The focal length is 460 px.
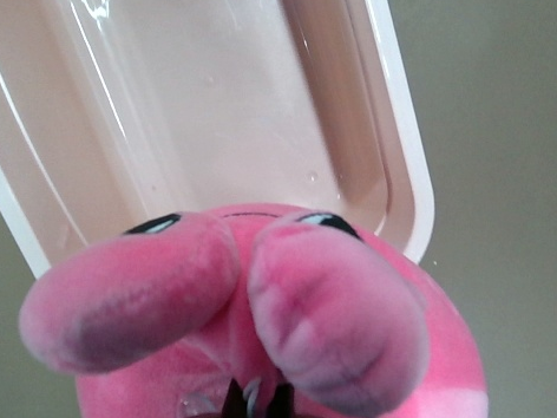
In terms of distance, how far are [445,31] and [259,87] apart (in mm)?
163

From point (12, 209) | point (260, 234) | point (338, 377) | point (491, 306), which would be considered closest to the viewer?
point (338, 377)

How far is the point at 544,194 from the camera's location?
0.41 metres

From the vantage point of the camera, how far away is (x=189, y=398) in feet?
0.45

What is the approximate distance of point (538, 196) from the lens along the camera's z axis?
0.41 metres

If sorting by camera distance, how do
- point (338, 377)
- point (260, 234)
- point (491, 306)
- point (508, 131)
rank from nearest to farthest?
point (338, 377), point (260, 234), point (508, 131), point (491, 306)

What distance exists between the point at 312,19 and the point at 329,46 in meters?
0.03

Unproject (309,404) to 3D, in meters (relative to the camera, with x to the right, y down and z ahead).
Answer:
(0.009, 0.054, 0.123)

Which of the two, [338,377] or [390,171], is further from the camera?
[390,171]

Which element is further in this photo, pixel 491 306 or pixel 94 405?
pixel 491 306

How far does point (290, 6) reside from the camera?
1.228ft

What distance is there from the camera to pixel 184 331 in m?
0.12

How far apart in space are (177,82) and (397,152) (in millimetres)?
204

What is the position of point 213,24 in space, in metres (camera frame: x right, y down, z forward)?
(-0.052, -0.148, 0.377)

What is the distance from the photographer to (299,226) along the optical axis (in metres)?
0.13

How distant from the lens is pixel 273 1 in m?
0.37

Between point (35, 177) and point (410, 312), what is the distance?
0.28 metres

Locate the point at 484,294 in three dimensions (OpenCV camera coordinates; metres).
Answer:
(0.200, 0.083, 0.431)

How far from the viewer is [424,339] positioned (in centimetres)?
11.1

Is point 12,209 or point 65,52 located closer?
point 12,209

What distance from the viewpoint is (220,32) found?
1.241 feet

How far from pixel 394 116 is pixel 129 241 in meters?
0.18

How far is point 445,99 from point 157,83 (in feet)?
0.80
